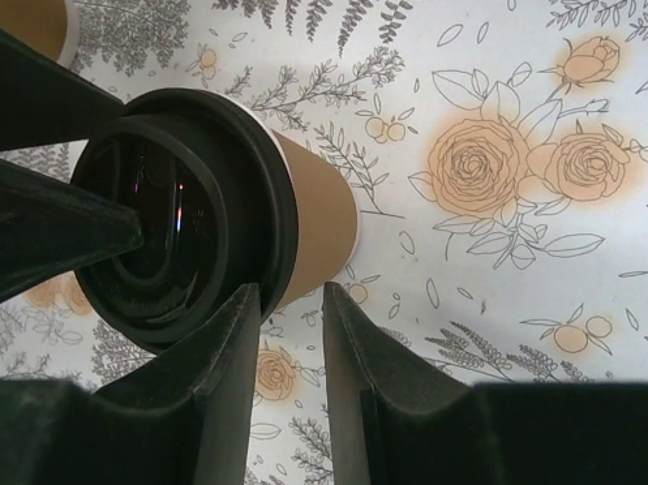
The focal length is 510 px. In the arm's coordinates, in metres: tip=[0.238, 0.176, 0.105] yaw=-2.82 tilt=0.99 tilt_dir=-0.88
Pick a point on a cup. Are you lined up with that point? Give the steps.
Cup: pixel (237, 205)
Where the gripper would land if lowered vertically: (290, 295)
Offset right in the image ≈ -0.009 m
Offset up in the image ≈ 0.025 m
Image right, in the arm's axes = (cos(yaw), sin(yaw)) = (cos(-2.82), sin(-2.82)) = (-0.949, -0.316)
Image up, in the arm's axes = (-sin(yaw), cos(yaw)) = (0.316, -0.949)
Move = offset right · image right + offset up · image up = -0.009 · (-0.949, -0.316) + 0.025 · (0.316, -0.949) = (0.016, -0.021) m
New position = tip + move = (0.238, 0.176) + (0.016, -0.021) = (0.254, 0.155) m
Distance to move = √(0.016² + (-0.021)²) = 0.026 m
Lined up (within 0.02 m)? 0.026 ≥ 0.02, so no
